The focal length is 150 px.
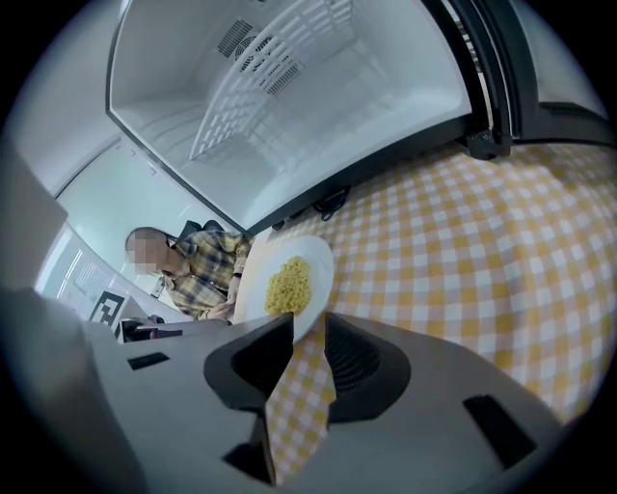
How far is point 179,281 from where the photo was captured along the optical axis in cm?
51.7

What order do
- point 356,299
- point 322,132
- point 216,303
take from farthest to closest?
point 216,303, point 322,132, point 356,299

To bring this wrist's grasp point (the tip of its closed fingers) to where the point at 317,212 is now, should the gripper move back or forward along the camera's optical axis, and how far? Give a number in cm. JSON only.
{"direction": "forward", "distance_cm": 13.4}

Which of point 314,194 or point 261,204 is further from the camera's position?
point 261,204

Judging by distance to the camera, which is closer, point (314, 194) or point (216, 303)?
point (314, 194)

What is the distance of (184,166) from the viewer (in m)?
0.20

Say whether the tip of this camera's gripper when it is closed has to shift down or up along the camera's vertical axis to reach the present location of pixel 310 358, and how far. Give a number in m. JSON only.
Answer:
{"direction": "down", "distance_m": 0.048}

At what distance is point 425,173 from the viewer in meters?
0.13

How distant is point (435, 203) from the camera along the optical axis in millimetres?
106

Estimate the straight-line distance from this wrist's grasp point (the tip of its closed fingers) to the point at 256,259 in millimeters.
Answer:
244

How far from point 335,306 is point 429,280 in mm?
80

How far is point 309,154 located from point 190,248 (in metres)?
0.64

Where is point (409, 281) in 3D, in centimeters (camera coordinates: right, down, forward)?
(7.3, 2.8, 9.3)

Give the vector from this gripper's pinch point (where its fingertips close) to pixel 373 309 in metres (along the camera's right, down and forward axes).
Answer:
(0.056, -0.002, -0.007)

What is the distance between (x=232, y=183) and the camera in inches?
10.70

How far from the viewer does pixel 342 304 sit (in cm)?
12.0

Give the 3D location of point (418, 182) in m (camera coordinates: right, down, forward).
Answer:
(0.119, -0.065, 0.129)

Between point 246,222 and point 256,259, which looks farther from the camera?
point 256,259

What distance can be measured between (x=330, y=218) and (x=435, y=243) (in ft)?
0.46

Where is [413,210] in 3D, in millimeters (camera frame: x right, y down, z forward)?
(99, -30, 120)

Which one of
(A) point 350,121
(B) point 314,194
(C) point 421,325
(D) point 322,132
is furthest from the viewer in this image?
(D) point 322,132

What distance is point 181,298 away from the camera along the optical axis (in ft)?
1.68

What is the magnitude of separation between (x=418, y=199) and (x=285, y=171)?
317 millimetres

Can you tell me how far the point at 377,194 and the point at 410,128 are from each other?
8.2 centimetres

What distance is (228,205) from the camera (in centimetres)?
25.7

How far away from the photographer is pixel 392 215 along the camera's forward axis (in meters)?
0.14

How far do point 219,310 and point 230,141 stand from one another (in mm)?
646
